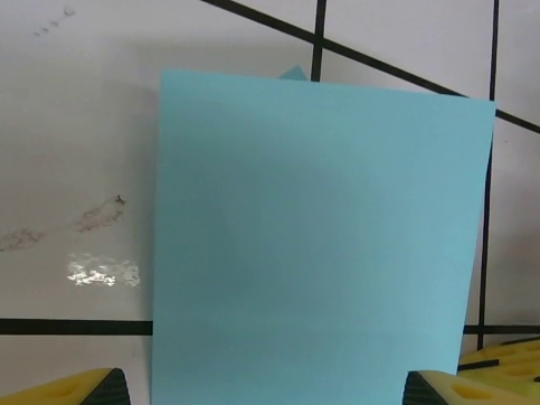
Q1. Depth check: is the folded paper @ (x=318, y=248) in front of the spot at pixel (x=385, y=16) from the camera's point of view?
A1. Yep

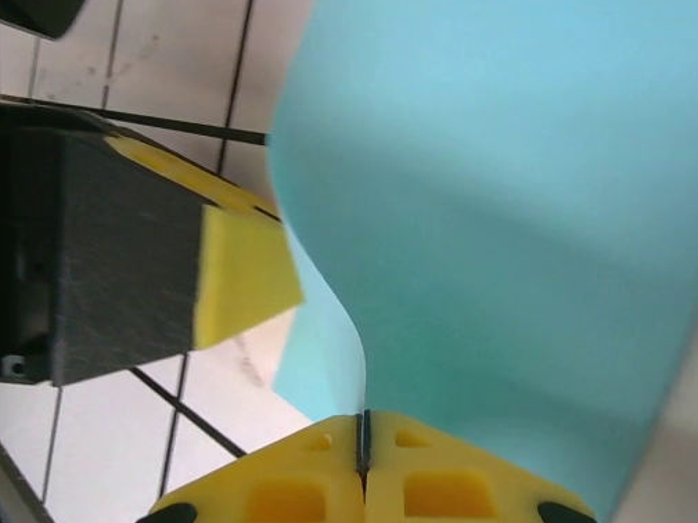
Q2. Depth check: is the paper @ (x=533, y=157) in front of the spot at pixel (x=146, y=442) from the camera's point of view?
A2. Yep

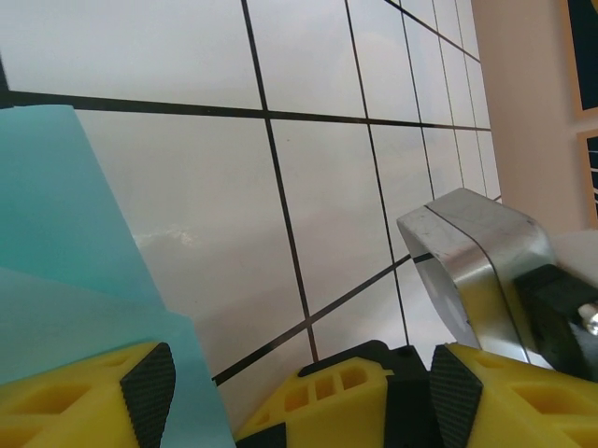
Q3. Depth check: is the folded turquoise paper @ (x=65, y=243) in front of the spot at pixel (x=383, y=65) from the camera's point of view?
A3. Yep

